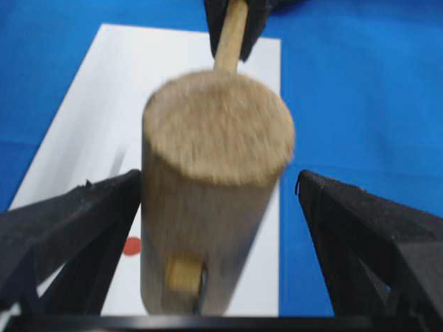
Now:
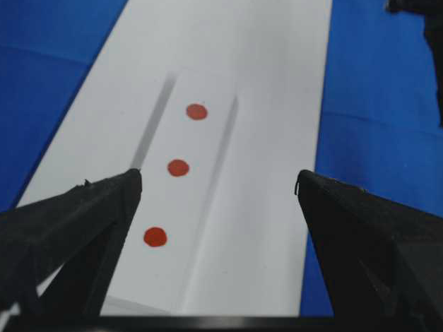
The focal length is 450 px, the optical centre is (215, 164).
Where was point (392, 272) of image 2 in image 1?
on the gripper
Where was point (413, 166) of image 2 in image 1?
hidden
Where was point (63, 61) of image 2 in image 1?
[12, 147]
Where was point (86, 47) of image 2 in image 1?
[35, 129]
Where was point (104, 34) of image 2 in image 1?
[53, 114]
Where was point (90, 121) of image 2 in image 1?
hidden
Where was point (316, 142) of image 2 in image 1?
[279, 198]
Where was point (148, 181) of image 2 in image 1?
hidden
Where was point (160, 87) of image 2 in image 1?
[113, 161]
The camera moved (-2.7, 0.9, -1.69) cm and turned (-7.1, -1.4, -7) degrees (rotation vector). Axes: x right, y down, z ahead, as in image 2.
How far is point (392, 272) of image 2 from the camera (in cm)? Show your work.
Same point in image 1: it moves with the camera, so can't triangulate
Estimated depth: about 9.1 cm
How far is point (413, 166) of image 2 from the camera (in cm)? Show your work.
Same point in image 1: hidden, so can't triangulate
Estimated depth: about 41.0 cm
